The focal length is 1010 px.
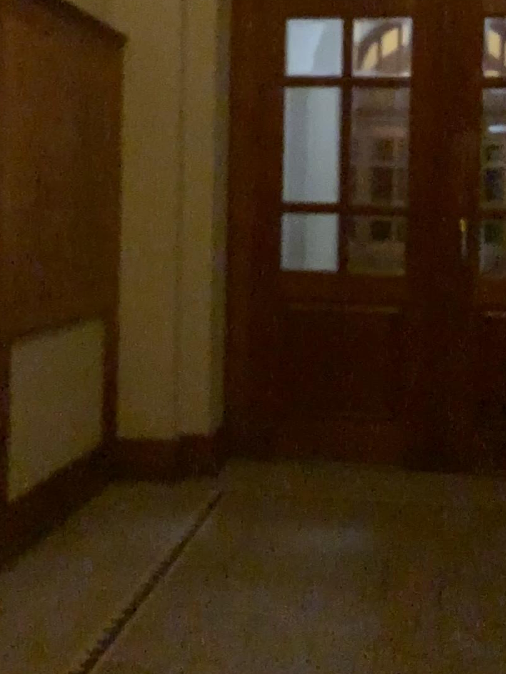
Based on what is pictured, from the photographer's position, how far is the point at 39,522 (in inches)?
170

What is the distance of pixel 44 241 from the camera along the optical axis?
4183 mm

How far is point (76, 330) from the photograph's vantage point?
15.5 ft

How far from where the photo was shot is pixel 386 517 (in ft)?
14.9

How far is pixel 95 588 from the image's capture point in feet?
12.1

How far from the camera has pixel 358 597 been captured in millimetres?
3639

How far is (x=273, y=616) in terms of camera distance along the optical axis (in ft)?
11.4
